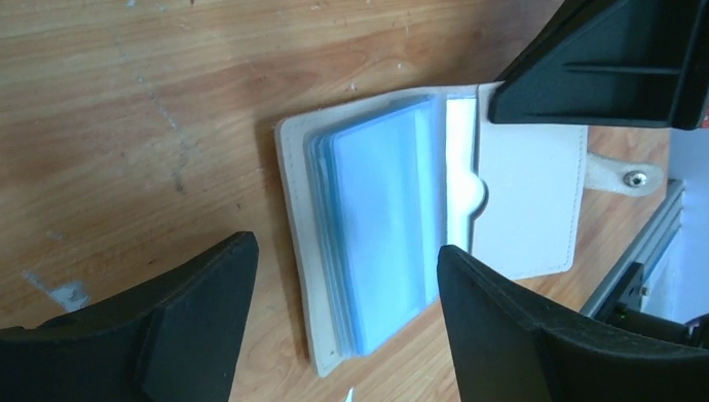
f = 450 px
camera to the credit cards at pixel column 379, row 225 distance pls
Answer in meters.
Depth: 0.177 m.

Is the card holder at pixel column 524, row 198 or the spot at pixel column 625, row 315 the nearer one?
The card holder at pixel column 524, row 198 is nearer the lens.

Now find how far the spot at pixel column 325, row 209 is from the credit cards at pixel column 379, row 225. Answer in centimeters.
Roughly 2.6 cm in a straight line.

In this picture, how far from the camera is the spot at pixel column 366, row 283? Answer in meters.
That's 0.178 m.

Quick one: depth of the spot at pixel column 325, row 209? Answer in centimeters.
I'd say 16.3 cm.

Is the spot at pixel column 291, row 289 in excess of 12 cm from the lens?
Yes

